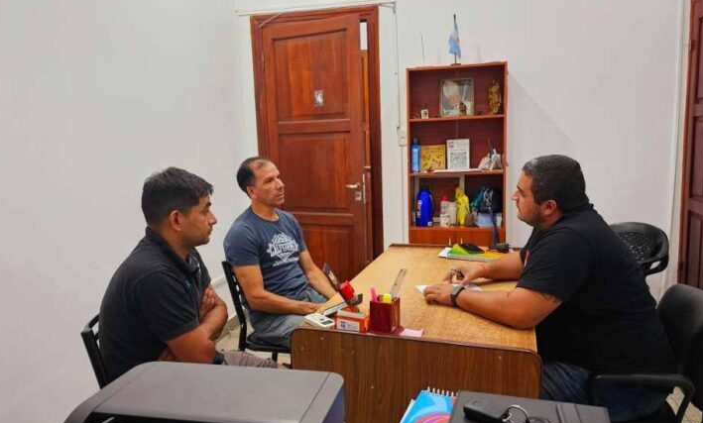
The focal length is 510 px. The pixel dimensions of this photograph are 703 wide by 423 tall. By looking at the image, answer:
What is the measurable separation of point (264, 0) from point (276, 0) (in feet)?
0.32

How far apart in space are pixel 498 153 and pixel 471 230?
1.99 ft

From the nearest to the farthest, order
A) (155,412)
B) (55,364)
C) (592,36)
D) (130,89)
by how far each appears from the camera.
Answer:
(155,412) < (55,364) < (130,89) < (592,36)

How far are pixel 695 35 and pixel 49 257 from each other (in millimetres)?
3812

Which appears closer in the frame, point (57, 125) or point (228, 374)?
point (228, 374)

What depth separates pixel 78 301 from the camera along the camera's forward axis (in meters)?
2.43

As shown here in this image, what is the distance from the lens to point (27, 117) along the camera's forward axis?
2155mm

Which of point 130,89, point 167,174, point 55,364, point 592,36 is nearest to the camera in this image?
point 167,174

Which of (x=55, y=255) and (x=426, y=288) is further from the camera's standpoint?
(x=55, y=255)

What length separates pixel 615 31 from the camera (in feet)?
11.1

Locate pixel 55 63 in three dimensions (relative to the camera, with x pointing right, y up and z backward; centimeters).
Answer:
(-135, 67, -231)

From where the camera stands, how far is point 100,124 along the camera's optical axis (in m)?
2.56

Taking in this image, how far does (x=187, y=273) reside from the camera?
1655 millimetres

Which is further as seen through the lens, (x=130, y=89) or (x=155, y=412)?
(x=130, y=89)

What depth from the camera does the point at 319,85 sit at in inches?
147

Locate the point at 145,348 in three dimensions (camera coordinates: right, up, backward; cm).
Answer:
(-62, -41, -153)

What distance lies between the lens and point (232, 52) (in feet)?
12.8

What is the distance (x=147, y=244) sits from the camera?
1.58 m

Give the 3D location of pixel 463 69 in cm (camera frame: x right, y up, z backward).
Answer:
(78, 99, -355)

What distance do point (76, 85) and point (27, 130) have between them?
376 mm

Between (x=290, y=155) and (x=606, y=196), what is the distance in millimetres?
2294

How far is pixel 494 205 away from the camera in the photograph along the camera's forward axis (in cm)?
358

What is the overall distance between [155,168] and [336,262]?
155cm
